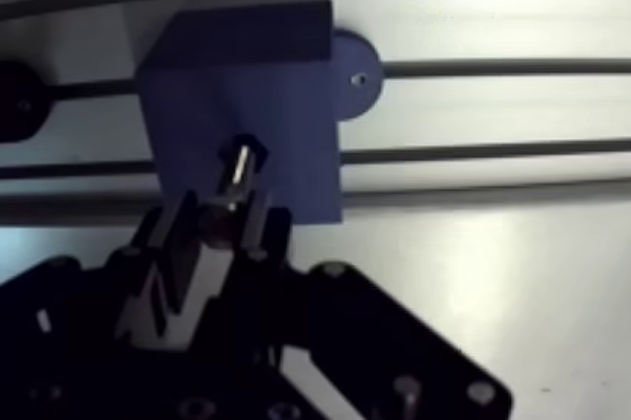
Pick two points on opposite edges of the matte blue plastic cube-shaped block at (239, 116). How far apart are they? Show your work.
Real size ~ 7.3 cm
Opposite edges: (146, 121), (334, 111)
Apparent size = sqrt((334 - 146)**2 + (121 - 111)**2) = 188 px
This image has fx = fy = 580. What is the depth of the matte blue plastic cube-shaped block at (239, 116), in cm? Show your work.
Distance from the camera = focal length * real size / apparent size = 580 * 7.3 / 188 = 22.5 cm
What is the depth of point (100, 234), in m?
0.326
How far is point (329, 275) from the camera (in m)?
0.128
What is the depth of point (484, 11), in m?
0.264
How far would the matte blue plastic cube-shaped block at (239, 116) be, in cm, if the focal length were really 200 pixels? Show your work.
Distance from the camera = focal length * real size / apparent size = 200 * 7.3 / 188 = 7.8 cm
